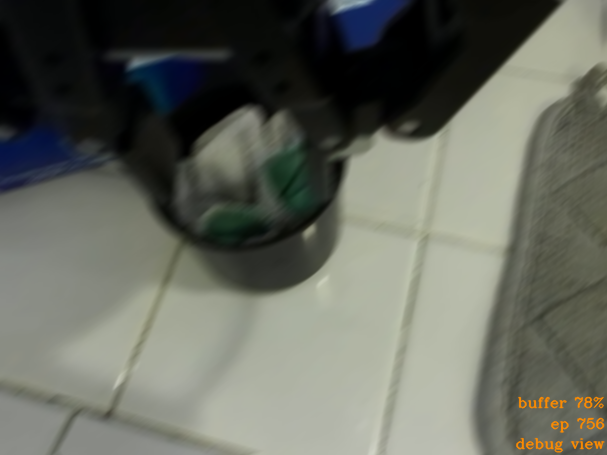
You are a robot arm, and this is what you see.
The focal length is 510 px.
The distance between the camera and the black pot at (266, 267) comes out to twenty-one centimetres.
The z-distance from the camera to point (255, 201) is twenty-two centimetres.
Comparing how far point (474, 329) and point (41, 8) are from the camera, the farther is point (474, 329).
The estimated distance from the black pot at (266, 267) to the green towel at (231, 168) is four centimetres.
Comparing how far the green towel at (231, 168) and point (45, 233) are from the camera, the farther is point (45, 233).
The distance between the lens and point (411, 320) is twenty-three centimetres.
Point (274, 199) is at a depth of twenty-one centimetres.
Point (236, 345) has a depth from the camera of twenty-three centimetres.
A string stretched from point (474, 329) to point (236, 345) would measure eleven centimetres.
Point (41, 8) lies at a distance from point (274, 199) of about fourteen centimetres.
